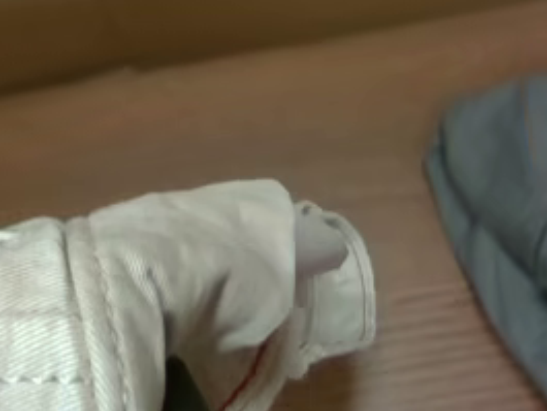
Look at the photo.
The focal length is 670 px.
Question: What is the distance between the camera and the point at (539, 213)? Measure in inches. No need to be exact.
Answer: 20 in

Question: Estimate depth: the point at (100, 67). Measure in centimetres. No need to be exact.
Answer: 67 cm

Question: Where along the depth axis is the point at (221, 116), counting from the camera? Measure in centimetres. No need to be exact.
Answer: 65 cm

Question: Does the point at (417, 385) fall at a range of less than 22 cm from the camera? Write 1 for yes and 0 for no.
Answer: 0

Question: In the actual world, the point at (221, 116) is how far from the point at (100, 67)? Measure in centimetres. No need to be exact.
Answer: 14 cm

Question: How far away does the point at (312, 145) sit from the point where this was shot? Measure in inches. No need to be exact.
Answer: 25 in

